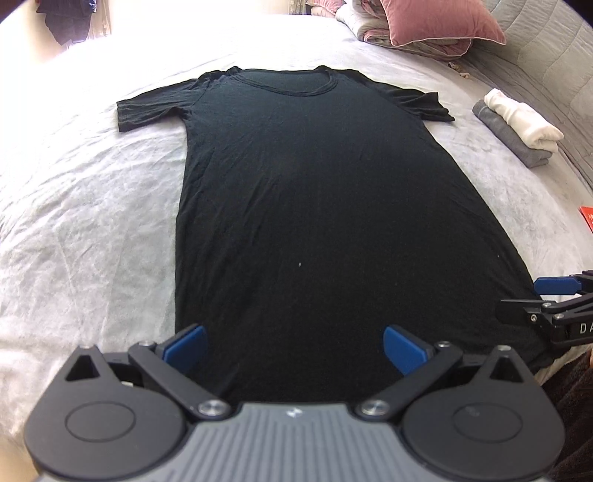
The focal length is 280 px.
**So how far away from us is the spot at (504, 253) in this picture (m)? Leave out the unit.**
0.249

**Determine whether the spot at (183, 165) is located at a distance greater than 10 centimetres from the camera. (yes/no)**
Yes.

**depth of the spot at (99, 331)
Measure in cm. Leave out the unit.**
17.3

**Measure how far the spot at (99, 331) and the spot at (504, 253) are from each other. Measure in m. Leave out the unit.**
0.404

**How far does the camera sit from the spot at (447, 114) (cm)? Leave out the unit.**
42.0

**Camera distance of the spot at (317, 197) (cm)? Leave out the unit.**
26.2

